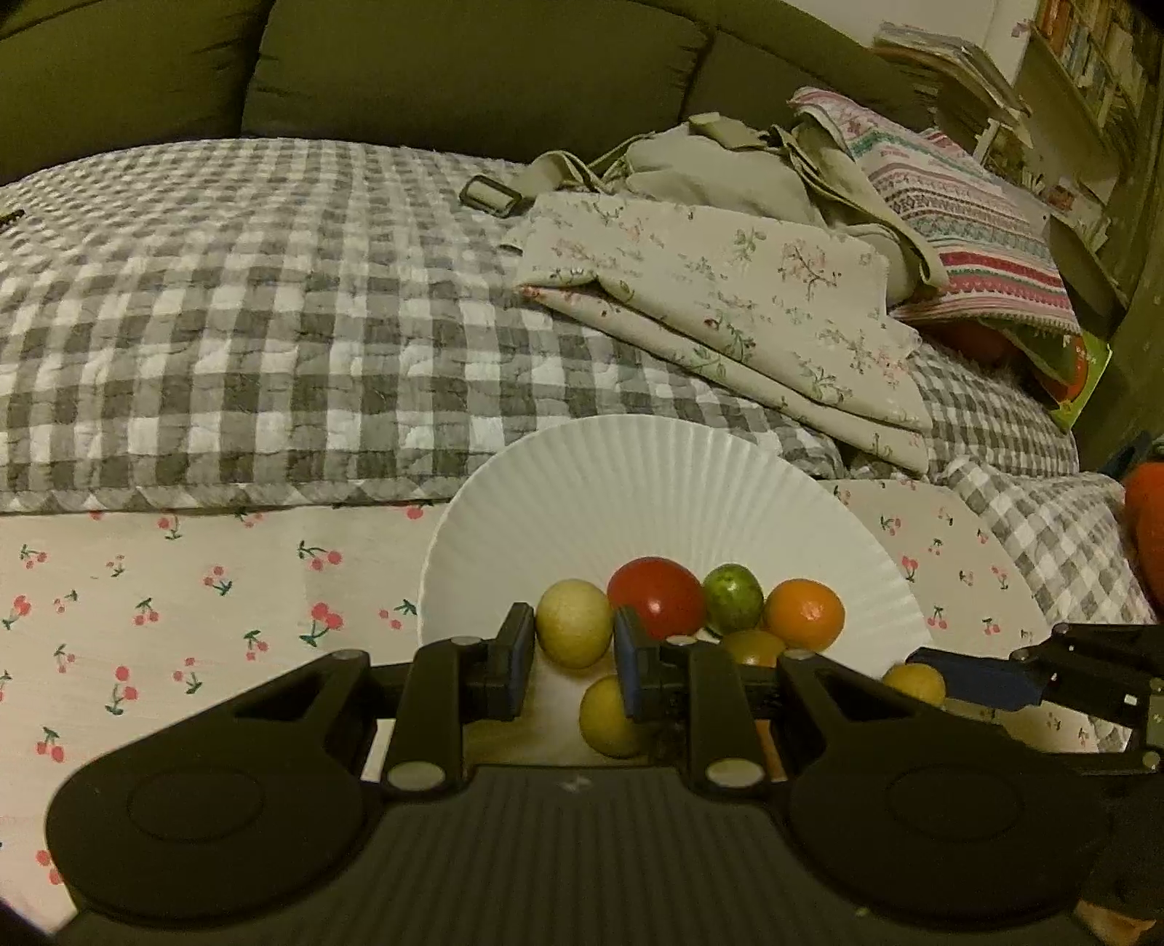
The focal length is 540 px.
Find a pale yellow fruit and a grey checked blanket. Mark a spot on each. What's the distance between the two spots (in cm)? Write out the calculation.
Pale yellow fruit: at (575, 618), depth ≈ 14.6 cm
Grey checked blanket: at (268, 320), depth ≈ 20.3 cm
Offset across the image ≈ 17.4 cm
Depth offset = 20.3 - 14.6 = 5.7 cm
Straight-line distance = √(offset across the image² + depth offset²) = √(17.4² + 5.7²) = 18.3 cm
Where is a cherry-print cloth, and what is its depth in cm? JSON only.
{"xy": [131, 618], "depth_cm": 14.8}
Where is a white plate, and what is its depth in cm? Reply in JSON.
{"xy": [583, 497], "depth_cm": 22.0}
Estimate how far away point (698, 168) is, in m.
0.45
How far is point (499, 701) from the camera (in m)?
0.10
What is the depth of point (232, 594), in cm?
17.0
